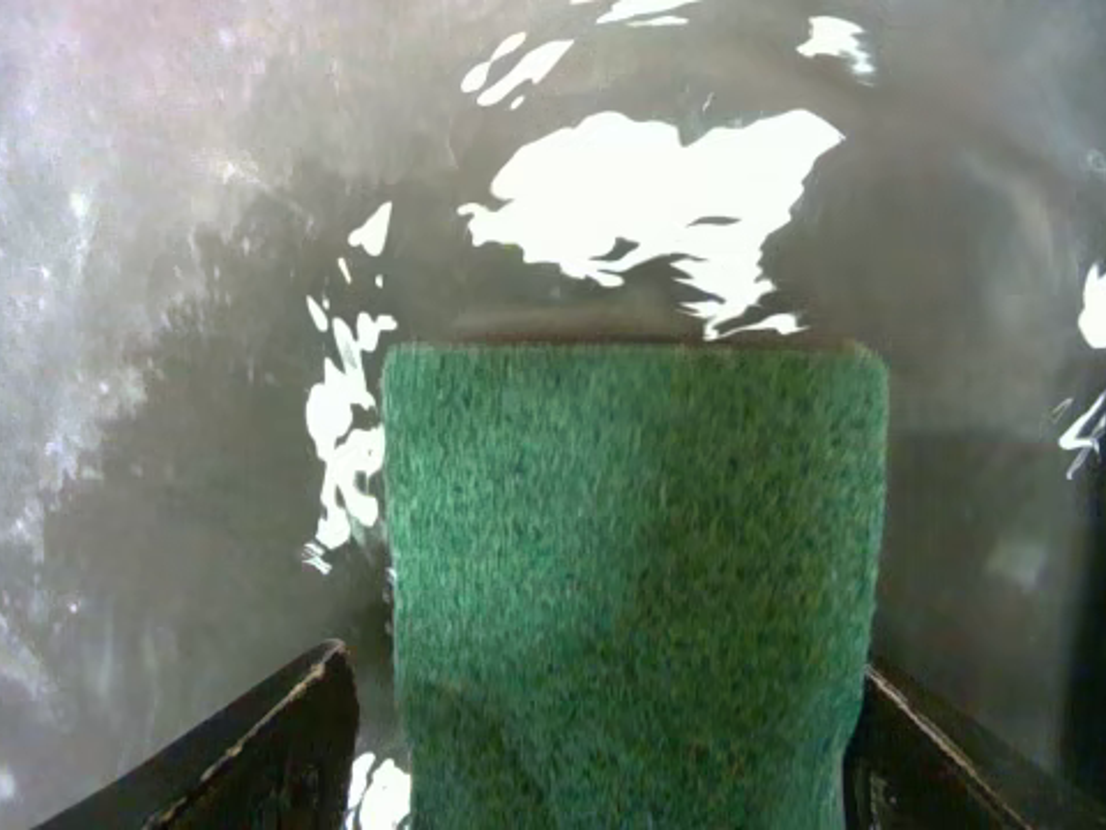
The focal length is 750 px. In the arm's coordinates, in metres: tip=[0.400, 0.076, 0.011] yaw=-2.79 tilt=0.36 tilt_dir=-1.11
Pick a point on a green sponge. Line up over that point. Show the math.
Green sponge: pixel (634, 485)
Going straight down, the gripper lands at: (588, 686)
Error right in the image ≈ 0.006 m
Error up in the image ≈ 0.027 m
Image right, in the arm's axes = (cos(yaw), sin(yaw)) = (cos(-2.79), sin(-2.79)) = (-0.939, -0.344)
Image up, in the arm's axes = (-sin(yaw), cos(yaw)) = (0.344, -0.939)
Move = error right × image right + error up × image up = 0.006 × (-0.939, -0.344) + 0.027 × (0.344, -0.939) = (0.004, -0.027) m
New position = tip + move = (0.400, 0.076) + (0.004, -0.027) = (0.404, 0.049) m
Length of the move = √(0.004² + (-0.027)²) = 0.027 m
Already lined up (within 0.02 m)? 0.027 ≥ 0.02, so no
